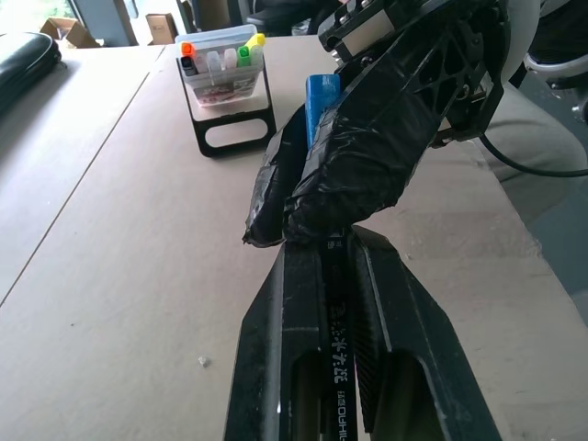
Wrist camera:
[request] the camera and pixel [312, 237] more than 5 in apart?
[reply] No.
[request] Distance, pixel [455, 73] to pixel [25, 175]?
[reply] 15.7 in.
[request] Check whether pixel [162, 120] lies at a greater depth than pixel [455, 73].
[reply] Yes.
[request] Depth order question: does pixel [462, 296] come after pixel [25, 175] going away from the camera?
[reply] No.
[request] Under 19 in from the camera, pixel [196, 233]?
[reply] Yes.
